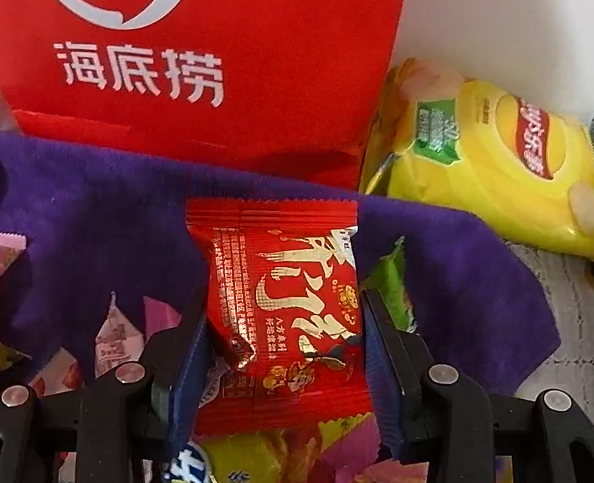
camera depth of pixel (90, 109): 18.4 cm.
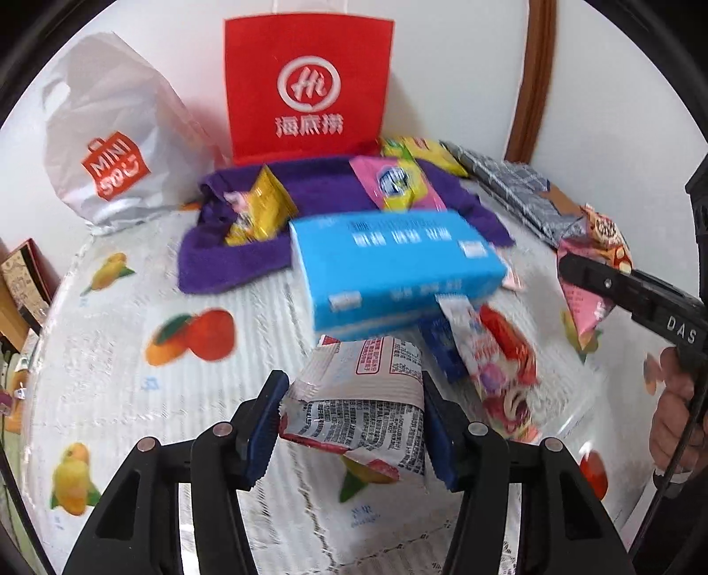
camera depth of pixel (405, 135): 48.6 cm.
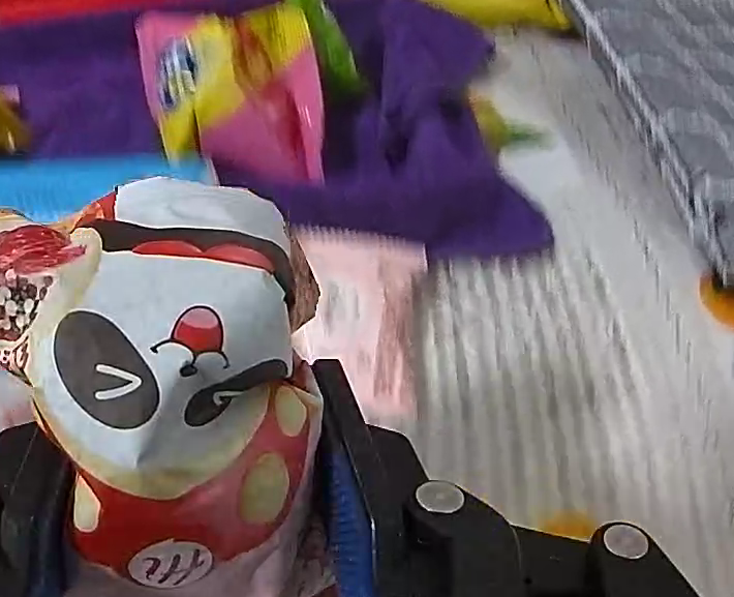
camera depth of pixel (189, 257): 8.4 cm.
